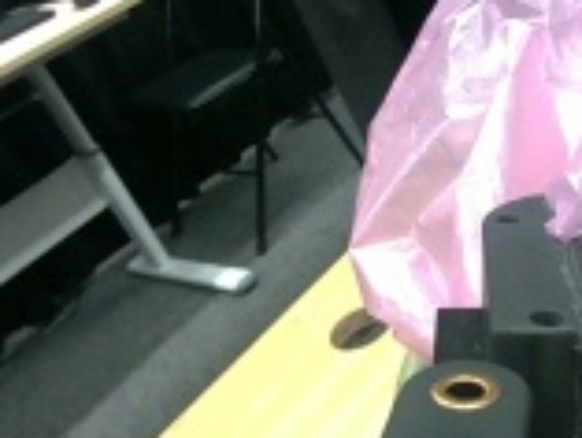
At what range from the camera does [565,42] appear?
0.158 m

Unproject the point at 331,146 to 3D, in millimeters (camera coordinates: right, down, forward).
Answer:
(139, -230, 2625)

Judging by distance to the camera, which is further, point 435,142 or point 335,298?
point 335,298

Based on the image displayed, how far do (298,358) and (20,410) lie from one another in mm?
1640

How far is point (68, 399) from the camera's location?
203.0 cm

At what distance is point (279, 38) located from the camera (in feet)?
7.306

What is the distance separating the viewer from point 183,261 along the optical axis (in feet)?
7.540

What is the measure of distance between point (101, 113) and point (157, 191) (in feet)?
0.886

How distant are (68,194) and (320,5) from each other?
970mm

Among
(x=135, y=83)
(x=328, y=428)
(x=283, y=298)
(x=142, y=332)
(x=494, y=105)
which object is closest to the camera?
(x=494, y=105)

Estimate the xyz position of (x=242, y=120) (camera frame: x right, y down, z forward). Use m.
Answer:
(-0.134, -0.306, 2.652)

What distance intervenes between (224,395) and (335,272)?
142 millimetres

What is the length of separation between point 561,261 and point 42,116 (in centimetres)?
230.2

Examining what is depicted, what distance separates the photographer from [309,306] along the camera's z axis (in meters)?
0.661

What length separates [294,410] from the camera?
0.556 metres

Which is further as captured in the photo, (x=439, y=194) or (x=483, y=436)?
(x=439, y=194)

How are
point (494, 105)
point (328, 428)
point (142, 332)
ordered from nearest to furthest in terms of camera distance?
point (494, 105), point (328, 428), point (142, 332)

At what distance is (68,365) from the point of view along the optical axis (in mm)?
2164

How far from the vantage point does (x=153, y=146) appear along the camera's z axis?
97.89 inches

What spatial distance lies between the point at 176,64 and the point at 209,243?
53.9 cm

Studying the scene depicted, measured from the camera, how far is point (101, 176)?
2241 millimetres

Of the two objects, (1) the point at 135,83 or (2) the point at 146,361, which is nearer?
(2) the point at 146,361

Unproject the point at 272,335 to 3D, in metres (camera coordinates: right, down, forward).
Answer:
(-0.012, 0.092, 0.649)
